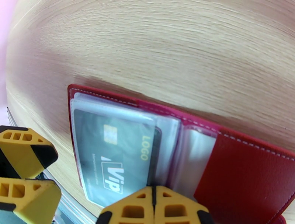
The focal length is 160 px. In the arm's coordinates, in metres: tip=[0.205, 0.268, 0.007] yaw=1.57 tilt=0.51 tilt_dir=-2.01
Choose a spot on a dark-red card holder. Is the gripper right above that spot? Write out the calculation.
Dark-red card holder: at (251, 173)
Spot straight below the gripper: (160, 188)
Offset right in the picture ≈ 0.051 m
Offset up in the picture ≈ 0.028 m
Picture right, in the arm's axes = (cos(yaw), sin(yaw)) = (cos(1.57), sin(1.57)) = (0.001, 1.000)
Picture up, in the arm's axes = (-sin(yaw), cos(yaw)) = (-1.000, 0.001)
Move = offset right * picture right + offset up * picture up = 0.051 * (0.001, 1.000) + 0.028 * (-1.000, 0.001) = (-0.028, 0.051) m
Target = tip + move = (0.205, 0.268) + (-0.028, 0.051) = (0.177, 0.319) m
Distance to move = sqrt((-0.028)^2 + 0.051^2) = 0.058 m
Lined up (within 0.02 m)? 0.058 >= 0.02, so no
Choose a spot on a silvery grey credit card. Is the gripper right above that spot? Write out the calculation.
Silvery grey credit card: at (111, 151)
Spot straight below the gripper: (160, 188)
Offset right in the picture ≈ -0.027 m
Offset up in the picture ≈ 0.027 m
Picture right, in the arm's axes = (cos(yaw), sin(yaw)) = (cos(1.57), sin(1.57)) = (0.001, 1.000)
Picture up, in the arm's axes = (-sin(yaw), cos(yaw)) = (-1.000, 0.001)
Move = offset right * picture right + offset up * picture up = -0.027 * (0.001, 1.000) + 0.027 * (-1.000, 0.001) = (-0.027, -0.027) m
Target = tip + move = (0.205, 0.268) + (-0.027, -0.027) = (0.178, 0.241) m
Distance to move = sqrt((-0.027)^2 + (-0.027)^2) = 0.038 m
Lined up (within 0.02 m)? 0.038 >= 0.02, so no
